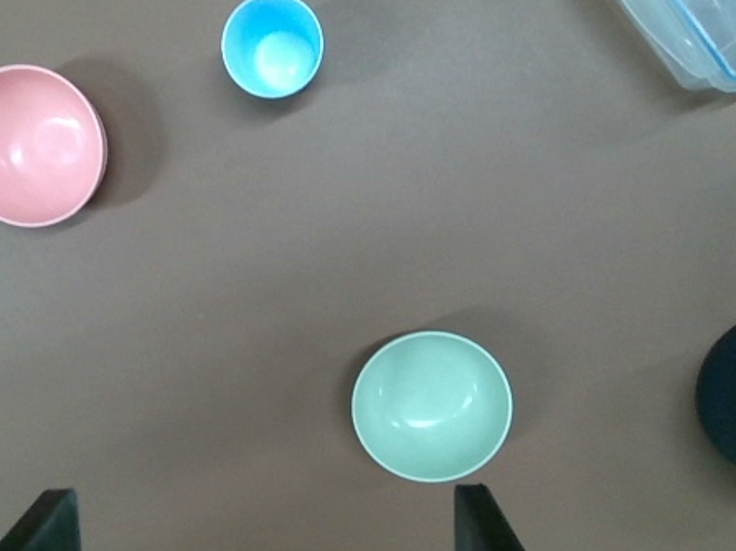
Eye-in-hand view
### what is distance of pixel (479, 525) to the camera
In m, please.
Maybe 0.131 meters.

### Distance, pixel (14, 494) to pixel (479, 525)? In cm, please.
Roughly 64.9 centimeters.

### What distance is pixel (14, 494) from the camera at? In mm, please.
It's about 624 millimeters away.

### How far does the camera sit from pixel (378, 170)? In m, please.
Pixel (378, 170) sits about 0.567 meters away.

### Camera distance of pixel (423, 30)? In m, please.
0.545 meters.

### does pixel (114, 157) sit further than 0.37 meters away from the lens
Yes.

